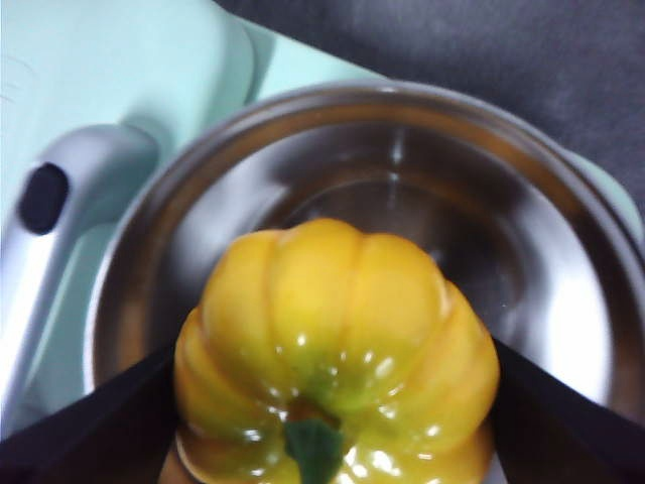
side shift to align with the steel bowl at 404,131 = Right by 2.3 cm
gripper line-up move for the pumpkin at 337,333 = Right by 0.0 cm / up by 2.8 cm
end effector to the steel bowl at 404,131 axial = 4.6 cm
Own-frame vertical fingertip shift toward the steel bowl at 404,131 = Up
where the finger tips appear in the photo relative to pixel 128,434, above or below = Above
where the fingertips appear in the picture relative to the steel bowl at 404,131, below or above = Below
